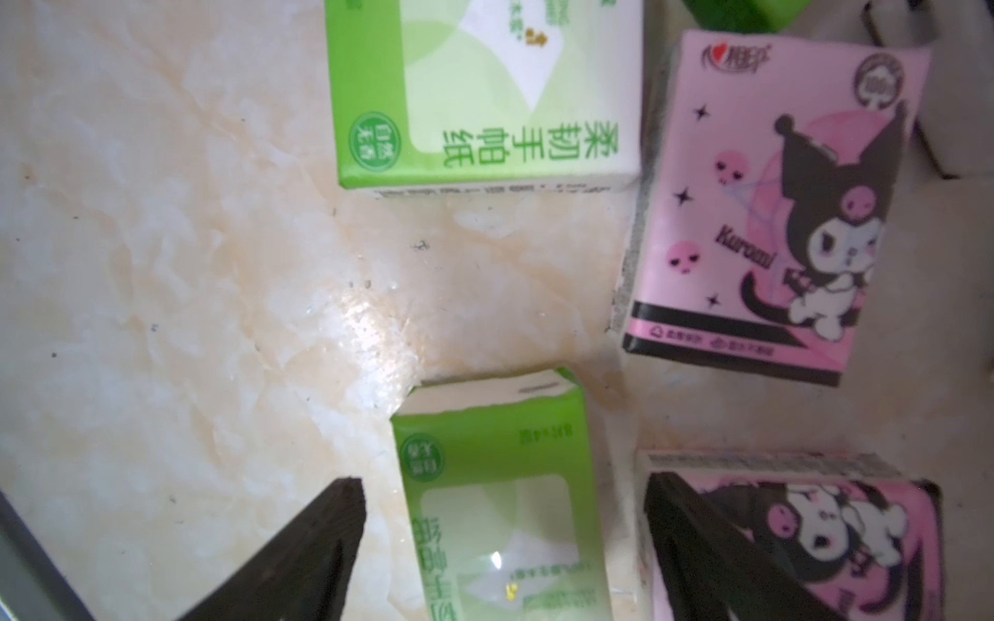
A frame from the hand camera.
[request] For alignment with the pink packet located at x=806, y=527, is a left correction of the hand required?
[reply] No
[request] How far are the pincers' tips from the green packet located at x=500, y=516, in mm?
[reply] 4 mm
